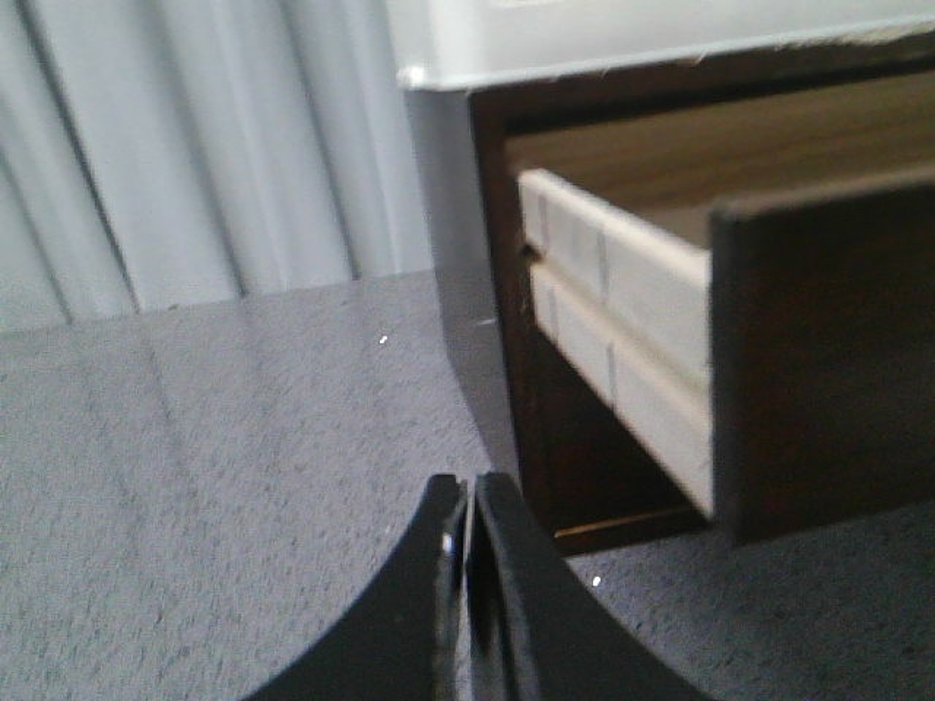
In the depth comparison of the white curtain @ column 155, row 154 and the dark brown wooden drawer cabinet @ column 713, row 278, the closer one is the dark brown wooden drawer cabinet.
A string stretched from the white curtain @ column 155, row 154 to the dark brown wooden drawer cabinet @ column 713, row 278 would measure 686 mm.
